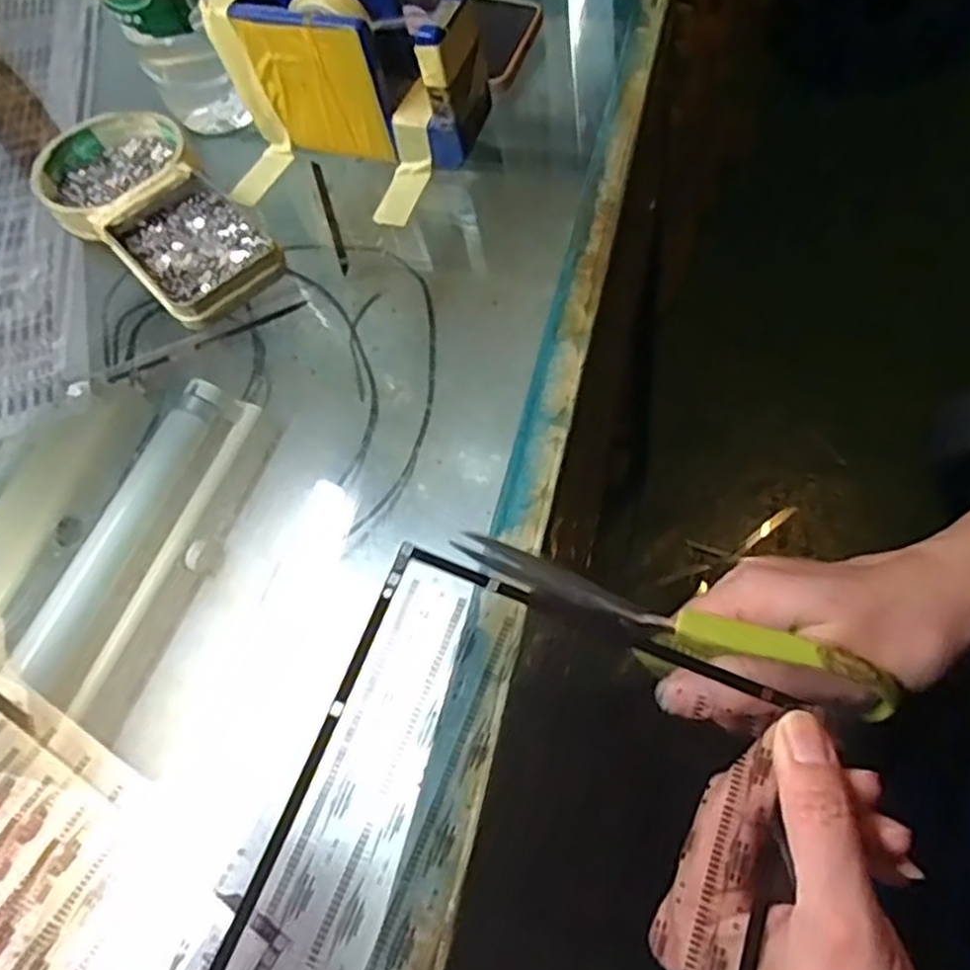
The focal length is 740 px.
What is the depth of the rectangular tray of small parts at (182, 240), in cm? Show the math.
Edges: (151, 193), (249, 299)
Actual span ≈ 7.6 cm
Span in pixels = sqrt((249 - 151)^2 + (299 - 193)^2) = 144 px
Depth = focal length * actual span / span in pixels = 740 * 7.6 / 144 = 39.1 cm
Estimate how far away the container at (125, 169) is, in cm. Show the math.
Edges: (50, 215), (174, 121)
Actual span ≈ 8.9 cm
Span in pixels = sqrt((174 - 50)^2 + (215 - 121)^2) = 156 px
Depth = focal length * actual span / span in pixels = 740 * 8.9 / 156 = 42.2 cm
